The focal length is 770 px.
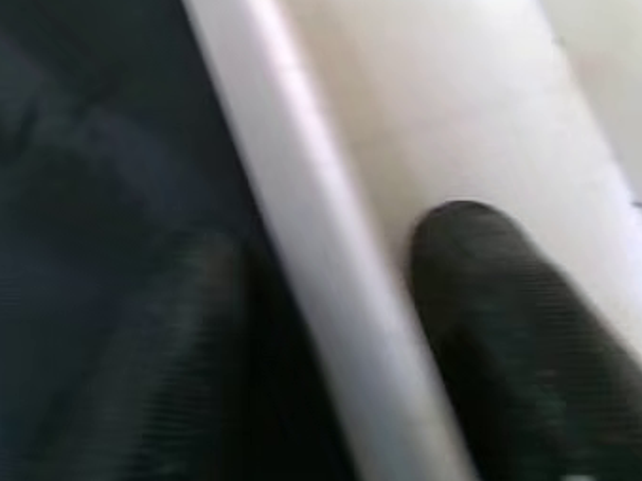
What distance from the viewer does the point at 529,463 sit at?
65 millimetres

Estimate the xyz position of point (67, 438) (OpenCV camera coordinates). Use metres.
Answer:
(-0.020, 0.016, 0.062)

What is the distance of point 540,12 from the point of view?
151 mm

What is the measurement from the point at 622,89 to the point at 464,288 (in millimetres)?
84

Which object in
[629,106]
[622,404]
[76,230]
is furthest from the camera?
[629,106]

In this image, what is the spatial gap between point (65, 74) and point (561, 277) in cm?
7.2

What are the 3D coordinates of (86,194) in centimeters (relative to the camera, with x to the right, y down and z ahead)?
(-3.2, -0.6, 10.5)

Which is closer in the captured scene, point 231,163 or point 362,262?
point 362,262

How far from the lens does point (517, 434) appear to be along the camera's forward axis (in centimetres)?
6.6

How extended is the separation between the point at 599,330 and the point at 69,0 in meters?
0.090

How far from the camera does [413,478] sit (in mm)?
73

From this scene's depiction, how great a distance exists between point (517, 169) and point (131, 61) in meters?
0.067

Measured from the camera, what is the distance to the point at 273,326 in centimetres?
9.9

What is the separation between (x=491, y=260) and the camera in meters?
0.079

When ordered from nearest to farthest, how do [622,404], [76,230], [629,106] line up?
[622,404] → [76,230] → [629,106]

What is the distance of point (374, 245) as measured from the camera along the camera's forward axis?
0.245 feet

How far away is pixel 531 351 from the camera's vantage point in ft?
0.225

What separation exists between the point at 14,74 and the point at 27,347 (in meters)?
0.040

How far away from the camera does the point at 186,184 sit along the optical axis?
10.7 cm

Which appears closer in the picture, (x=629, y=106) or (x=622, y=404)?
(x=622, y=404)

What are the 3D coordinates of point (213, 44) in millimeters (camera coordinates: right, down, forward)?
(-14, -26, 100)

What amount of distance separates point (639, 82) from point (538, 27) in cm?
2.3
